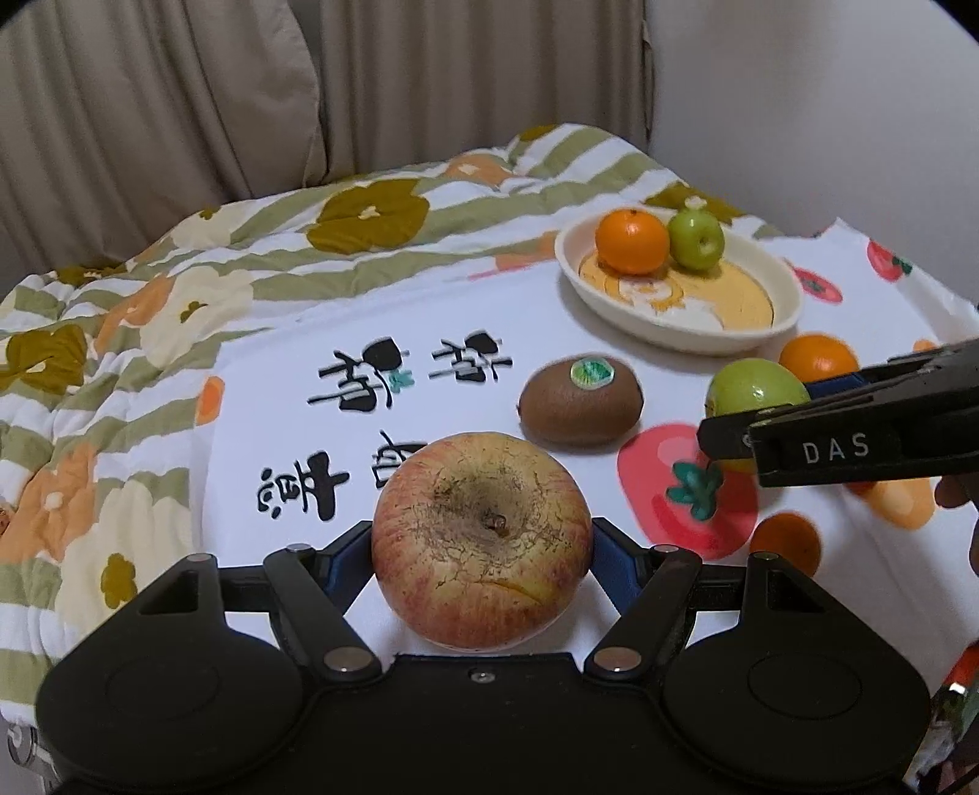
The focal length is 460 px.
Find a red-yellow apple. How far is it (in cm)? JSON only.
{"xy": [481, 536], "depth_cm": 12.1}
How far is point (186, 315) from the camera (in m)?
0.719
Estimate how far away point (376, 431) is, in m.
0.259
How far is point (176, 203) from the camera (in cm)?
98.5
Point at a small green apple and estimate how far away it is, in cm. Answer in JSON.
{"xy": [695, 230], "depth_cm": 32.0}
